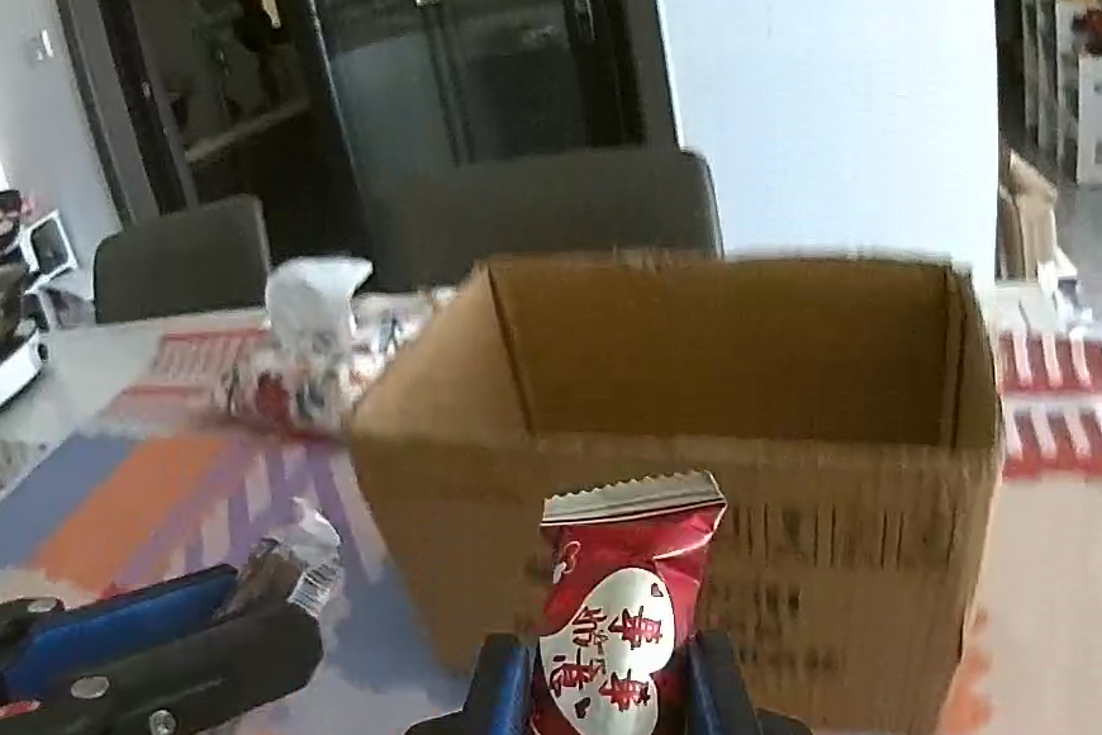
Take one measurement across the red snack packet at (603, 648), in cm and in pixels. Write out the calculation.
Actual span ~ 2.2 cm
Edges: (536, 642), (684, 656)
Apparent span = sqrt((684 - 536)**2 + (656 - 642)**2) = 149 px
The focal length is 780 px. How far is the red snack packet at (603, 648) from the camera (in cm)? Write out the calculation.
Depth = focal length * actual span / apparent span = 780 * 2.2 / 149 = 11.5 cm
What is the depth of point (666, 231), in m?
0.74
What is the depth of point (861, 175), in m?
1.31
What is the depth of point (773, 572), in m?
0.25
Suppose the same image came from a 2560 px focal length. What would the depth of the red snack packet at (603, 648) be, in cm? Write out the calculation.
Depth = focal length * actual span / apparent span = 2560 * 2.2 / 149 = 37.8 cm
